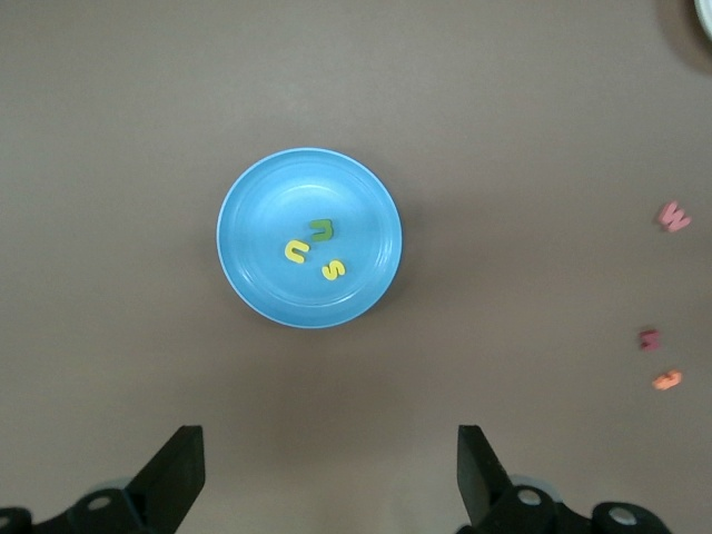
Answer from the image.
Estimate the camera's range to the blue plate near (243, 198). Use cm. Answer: 45.8 centimetres
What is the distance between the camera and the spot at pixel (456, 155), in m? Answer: 0.471 metres
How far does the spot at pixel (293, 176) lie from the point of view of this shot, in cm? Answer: 46.0 centimetres
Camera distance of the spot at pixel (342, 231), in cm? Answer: 48.0 centimetres
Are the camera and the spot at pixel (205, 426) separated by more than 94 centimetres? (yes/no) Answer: no
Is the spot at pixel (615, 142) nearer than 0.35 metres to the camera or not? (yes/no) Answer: no
